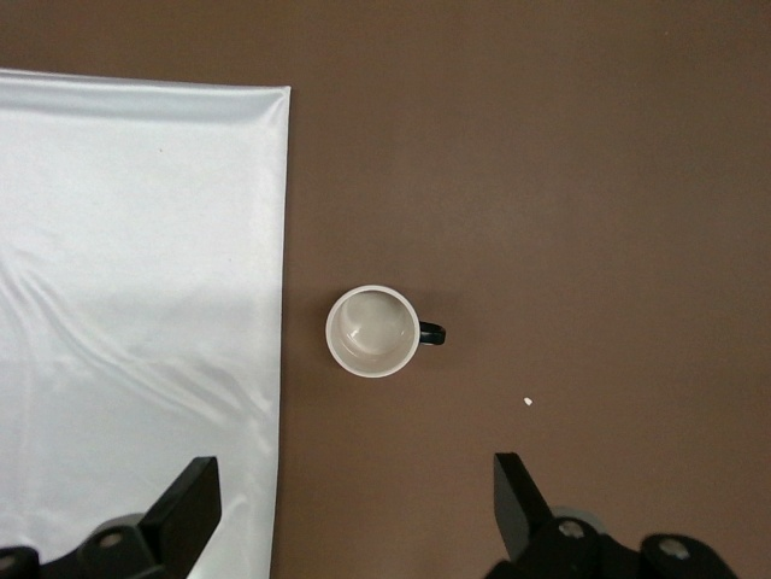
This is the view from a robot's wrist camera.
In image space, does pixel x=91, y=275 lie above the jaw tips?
yes
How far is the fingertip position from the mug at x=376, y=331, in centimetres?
~39.1 cm
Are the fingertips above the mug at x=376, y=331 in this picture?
no
